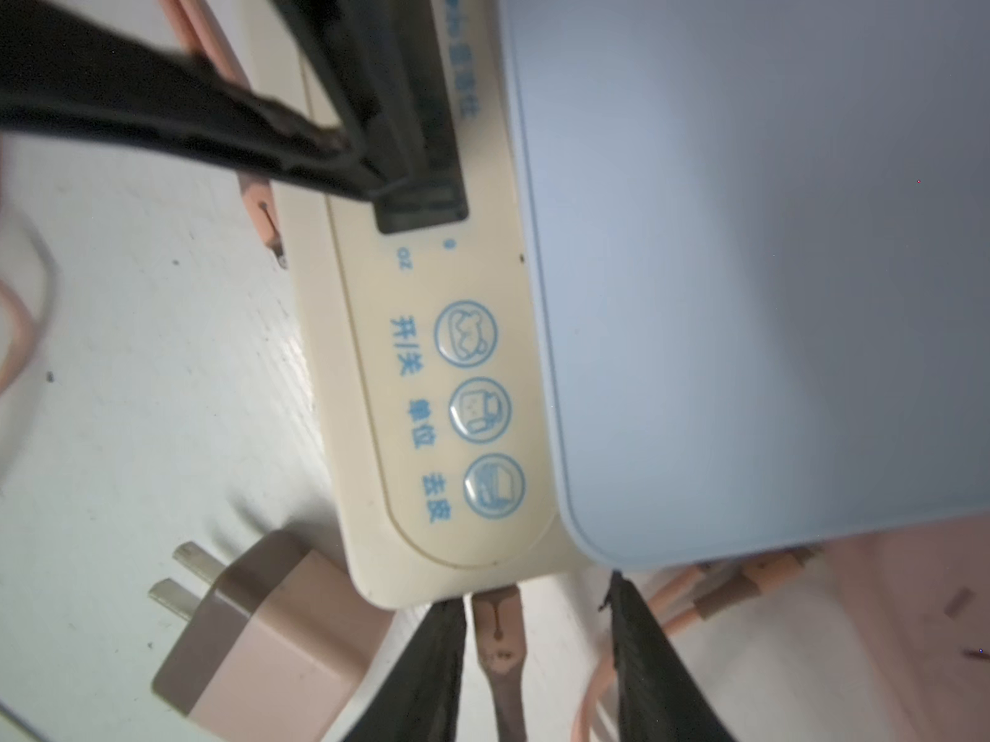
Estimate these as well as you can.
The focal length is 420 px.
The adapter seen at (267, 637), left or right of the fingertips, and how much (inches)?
left 2.6 in
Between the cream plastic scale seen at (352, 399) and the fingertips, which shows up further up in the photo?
the cream plastic scale seen at (352, 399)
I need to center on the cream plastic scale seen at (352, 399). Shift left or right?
left
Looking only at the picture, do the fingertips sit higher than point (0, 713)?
yes
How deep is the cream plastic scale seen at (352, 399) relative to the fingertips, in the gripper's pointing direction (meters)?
0.007 m
